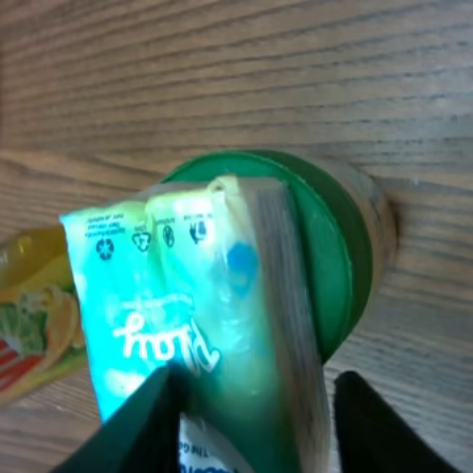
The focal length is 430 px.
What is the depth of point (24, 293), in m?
0.148
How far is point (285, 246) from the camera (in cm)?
9.1
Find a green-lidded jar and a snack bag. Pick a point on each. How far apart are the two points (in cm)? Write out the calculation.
Green-lidded jar: pixel (347, 225), depth ≈ 10.6 cm
Snack bag: pixel (187, 258), depth ≈ 8.4 cm
Offset in the image plane ≈ 3.6 cm
Depth offset = 10.6 − 8.4 = 2.2 cm
Total distance = √(offset in the image plane² + depth offset²) = √(3.6² + 2.2²) = 4.2 cm
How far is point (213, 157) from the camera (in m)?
0.110
